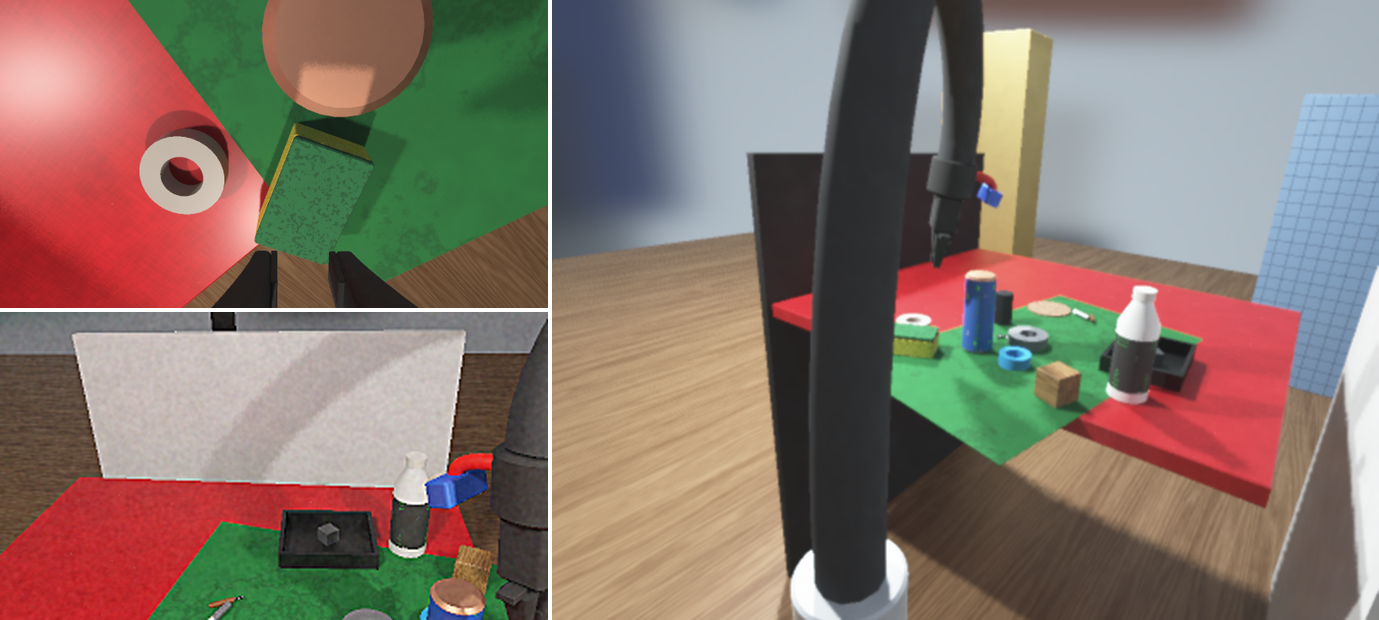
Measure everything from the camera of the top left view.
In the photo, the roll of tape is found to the left of the gripper.
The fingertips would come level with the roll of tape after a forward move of 0.142 meters.
